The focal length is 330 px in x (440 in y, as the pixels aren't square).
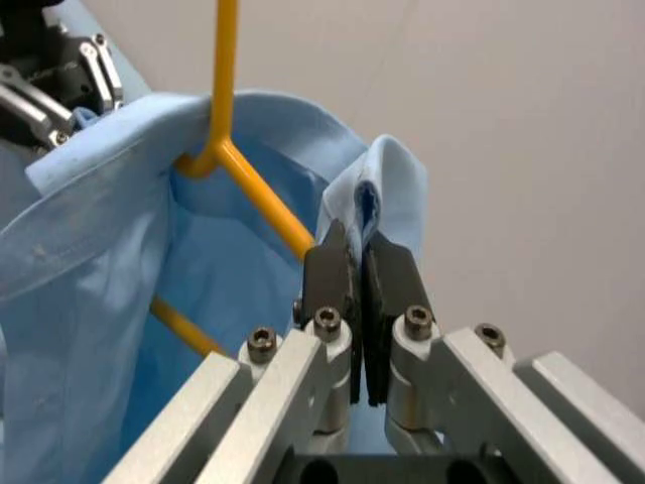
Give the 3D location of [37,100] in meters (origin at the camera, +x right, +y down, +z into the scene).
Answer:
(-0.164, -0.063, 0.190)

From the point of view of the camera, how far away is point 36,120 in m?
0.188

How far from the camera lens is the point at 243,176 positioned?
0.141 m

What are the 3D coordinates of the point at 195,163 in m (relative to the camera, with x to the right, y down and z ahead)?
(-0.059, -0.029, 0.156)

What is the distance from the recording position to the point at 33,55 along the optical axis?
20.8 cm

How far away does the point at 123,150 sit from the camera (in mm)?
140

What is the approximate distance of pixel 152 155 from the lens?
0.489ft

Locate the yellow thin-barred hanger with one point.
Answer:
(224, 61)

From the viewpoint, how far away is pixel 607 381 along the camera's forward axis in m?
0.560

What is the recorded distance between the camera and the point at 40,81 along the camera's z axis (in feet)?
0.683

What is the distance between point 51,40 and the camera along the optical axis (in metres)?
0.213
